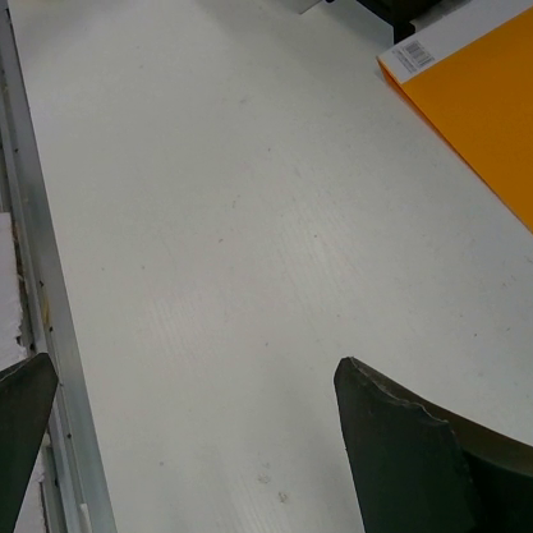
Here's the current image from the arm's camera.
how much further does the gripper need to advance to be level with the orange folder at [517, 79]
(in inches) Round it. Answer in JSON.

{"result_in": 10}

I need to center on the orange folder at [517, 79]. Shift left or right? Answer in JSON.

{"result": "right"}

